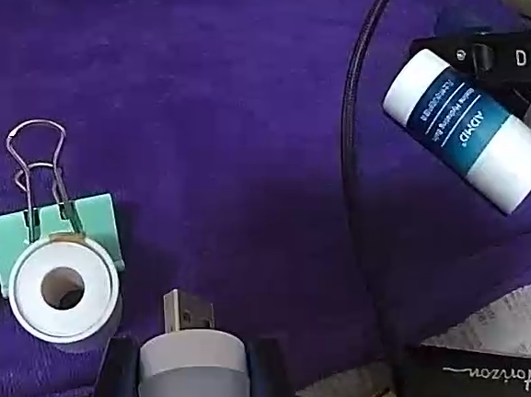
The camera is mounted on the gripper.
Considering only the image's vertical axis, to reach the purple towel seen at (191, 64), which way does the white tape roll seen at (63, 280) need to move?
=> Up.
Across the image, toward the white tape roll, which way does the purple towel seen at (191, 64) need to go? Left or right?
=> Left.
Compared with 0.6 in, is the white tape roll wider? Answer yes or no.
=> Yes.
